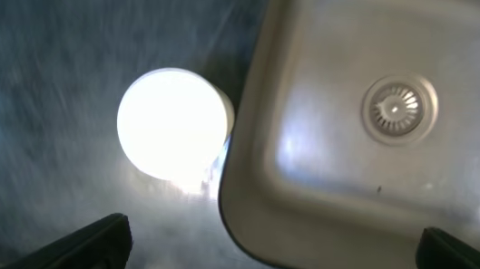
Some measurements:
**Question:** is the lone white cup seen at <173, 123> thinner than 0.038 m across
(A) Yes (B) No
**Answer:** (B)

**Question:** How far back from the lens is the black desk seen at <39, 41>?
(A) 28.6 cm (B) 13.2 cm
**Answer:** (A)

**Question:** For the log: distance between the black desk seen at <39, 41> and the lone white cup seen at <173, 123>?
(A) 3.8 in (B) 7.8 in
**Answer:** (B)

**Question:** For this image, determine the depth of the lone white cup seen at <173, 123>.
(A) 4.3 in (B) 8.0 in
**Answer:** (B)

